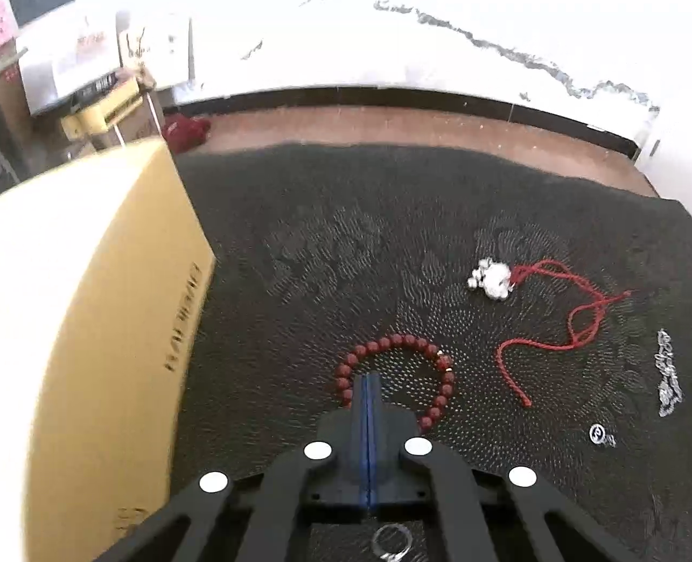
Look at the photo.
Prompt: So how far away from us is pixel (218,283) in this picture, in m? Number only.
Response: 0.229

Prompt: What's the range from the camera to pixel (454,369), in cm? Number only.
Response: 18.5

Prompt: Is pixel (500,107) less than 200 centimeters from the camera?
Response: Yep

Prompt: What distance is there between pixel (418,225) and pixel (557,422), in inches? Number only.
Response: 7.0

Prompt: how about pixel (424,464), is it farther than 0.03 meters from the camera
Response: Yep

